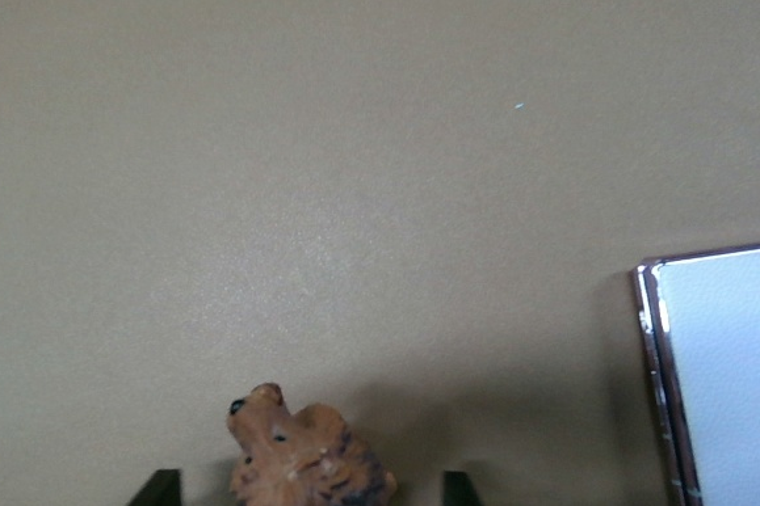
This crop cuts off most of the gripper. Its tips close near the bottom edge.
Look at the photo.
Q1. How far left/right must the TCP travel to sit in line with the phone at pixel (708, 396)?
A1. Around 11.6 cm right.

